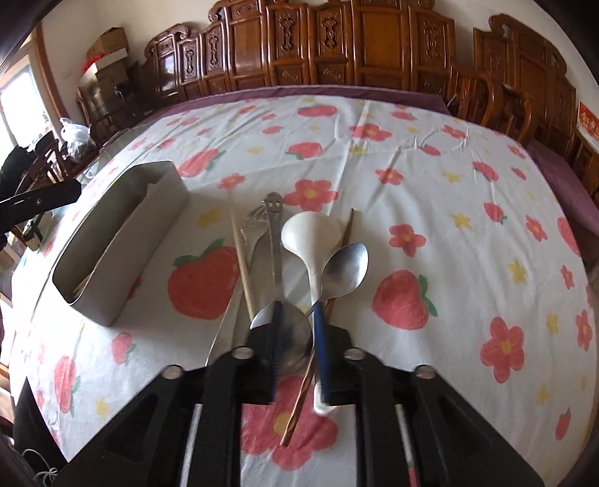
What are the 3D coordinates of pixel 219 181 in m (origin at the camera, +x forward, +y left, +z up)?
(0.283, 0.104, 0.094)

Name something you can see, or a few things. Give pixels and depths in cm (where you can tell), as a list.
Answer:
- smiley-handled metal spoon [275, 240]: 20.8 cm
- plastic bag [77, 135]
- grey metal tray [120, 240]: 17.7 cm
- white ladle spoon [309, 240]: 18.0 cm
- metal fork [253, 229]: 21.6 cm
- chopstick [242, 262]: 19.3 cm

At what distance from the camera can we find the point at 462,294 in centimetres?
15.5

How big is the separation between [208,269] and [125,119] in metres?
1.868

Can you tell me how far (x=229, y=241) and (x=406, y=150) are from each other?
26.7 cm

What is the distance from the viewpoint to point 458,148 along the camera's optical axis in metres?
0.283

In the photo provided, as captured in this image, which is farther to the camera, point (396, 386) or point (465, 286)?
point (465, 286)

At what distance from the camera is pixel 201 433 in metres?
0.042

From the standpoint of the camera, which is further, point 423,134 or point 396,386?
point 423,134

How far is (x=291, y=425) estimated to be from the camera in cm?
12.0

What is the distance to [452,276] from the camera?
0.166m

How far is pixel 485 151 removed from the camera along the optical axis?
278 millimetres

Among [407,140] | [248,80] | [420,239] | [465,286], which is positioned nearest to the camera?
[465,286]

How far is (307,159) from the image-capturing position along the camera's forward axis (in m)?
0.286

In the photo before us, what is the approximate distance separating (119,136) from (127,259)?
91.8 cm

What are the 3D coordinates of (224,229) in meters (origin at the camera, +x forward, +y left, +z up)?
(0.229, 0.076, 0.024)

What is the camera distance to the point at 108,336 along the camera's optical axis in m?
0.168

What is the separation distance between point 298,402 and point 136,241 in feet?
0.701
